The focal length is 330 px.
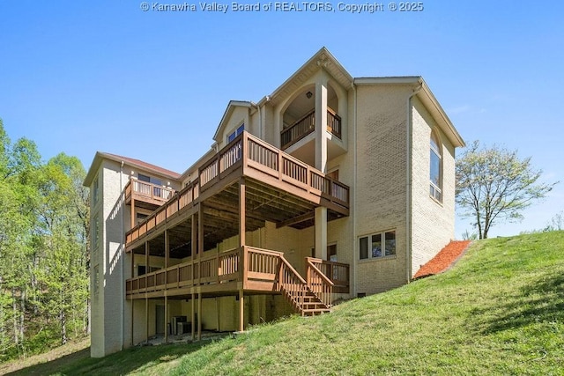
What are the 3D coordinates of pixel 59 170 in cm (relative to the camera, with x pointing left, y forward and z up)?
(2113, 3159, 167)

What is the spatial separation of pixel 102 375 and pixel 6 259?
16846mm

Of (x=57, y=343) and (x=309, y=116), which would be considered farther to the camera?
(x=57, y=343)

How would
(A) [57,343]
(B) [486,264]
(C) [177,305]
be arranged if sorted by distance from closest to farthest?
(B) [486,264]
(C) [177,305]
(A) [57,343]

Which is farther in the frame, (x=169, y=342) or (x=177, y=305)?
(x=177, y=305)

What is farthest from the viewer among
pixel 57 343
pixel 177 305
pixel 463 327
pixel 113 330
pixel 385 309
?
pixel 57 343

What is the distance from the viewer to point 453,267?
37.4 ft

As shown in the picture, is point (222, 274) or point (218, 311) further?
point (218, 311)

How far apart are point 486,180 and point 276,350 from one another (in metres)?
29.3

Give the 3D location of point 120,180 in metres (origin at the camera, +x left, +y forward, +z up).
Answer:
(9.69, 19.94, 0.42)

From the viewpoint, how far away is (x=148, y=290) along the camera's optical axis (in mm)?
16516

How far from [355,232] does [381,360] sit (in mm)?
8310

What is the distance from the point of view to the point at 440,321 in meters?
6.22

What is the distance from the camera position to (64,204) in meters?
30.7

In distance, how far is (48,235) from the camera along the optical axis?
3008cm

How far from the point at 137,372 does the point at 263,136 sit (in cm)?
1085

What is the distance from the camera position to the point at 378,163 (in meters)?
13.2

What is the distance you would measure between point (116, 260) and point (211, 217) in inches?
337

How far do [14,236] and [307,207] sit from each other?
74.3ft

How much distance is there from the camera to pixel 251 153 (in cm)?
1046

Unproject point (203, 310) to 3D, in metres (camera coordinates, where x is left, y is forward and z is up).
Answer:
(4.72, 19.92, -7.33)

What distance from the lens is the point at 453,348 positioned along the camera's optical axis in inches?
199

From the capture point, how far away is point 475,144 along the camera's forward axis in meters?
30.3
